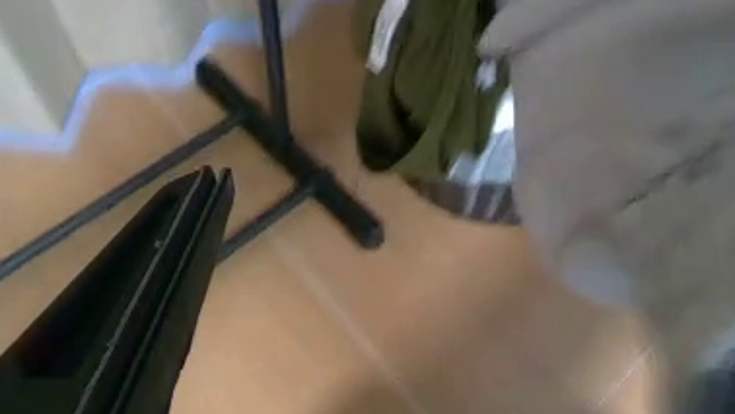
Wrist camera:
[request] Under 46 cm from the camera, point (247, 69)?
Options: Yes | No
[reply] No
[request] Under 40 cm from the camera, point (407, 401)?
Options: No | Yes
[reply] No
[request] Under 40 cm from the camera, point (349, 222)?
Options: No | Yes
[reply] No
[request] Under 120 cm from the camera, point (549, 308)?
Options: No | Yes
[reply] Yes
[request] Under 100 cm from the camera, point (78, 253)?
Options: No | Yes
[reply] Yes
